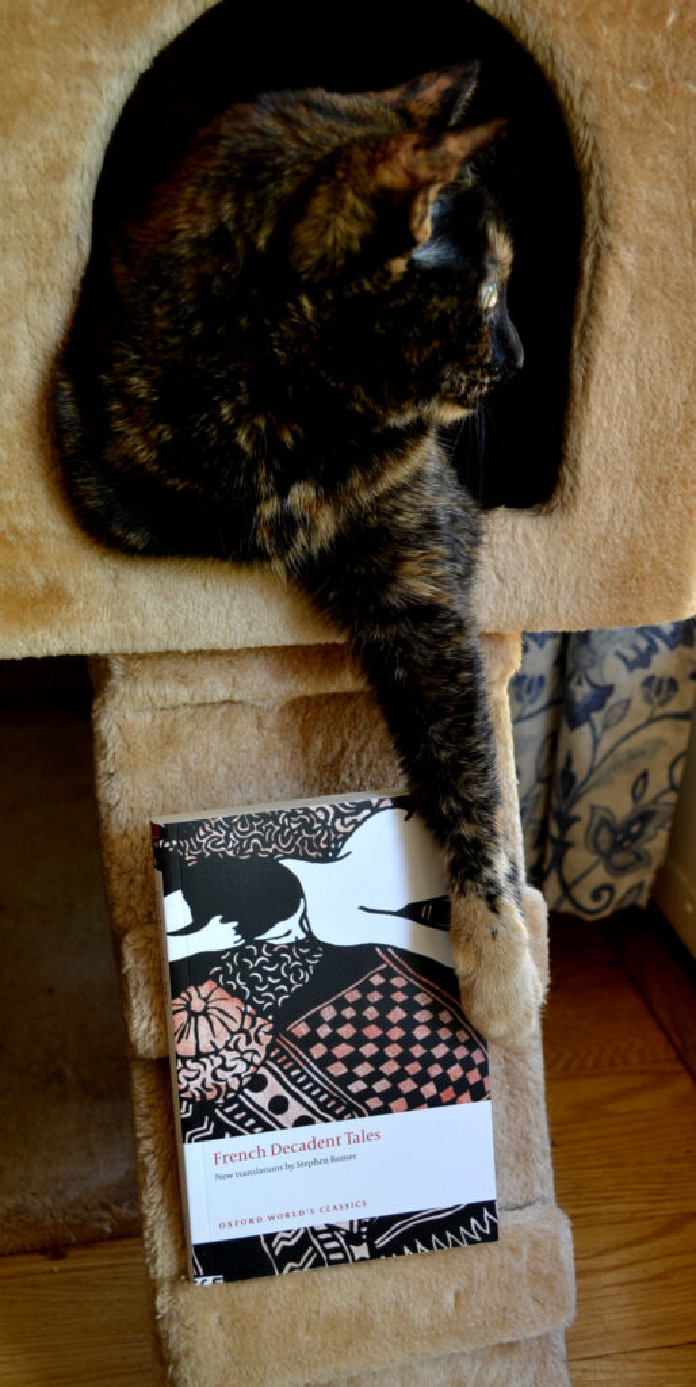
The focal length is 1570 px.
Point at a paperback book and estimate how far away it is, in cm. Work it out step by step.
Pixel: (317, 1040)
Edge pixels: (285, 807), (351, 1261)
Size in pixels = √((351 - 285)² + (1261 - 807)²) = 459 px
Physical size ≈ 19.7 cm
Depth = focal length · physical size / size in pixels = 1570 · 19.7 / 459 = 67.4 cm
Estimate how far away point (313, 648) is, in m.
0.706
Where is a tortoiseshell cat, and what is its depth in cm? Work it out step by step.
Pixel: (325, 420)
Edge pixels: (241, 109), (498, 1038)
Size in pixels = √((498 - 241)² + (1038 - 109)²) = 964 px
Physical size ≈ 38.4 cm
Depth = focal length · physical size / size in pixels = 1570 · 38.4 / 964 = 62.5 cm
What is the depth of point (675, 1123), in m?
0.881
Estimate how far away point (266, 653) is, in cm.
70.3
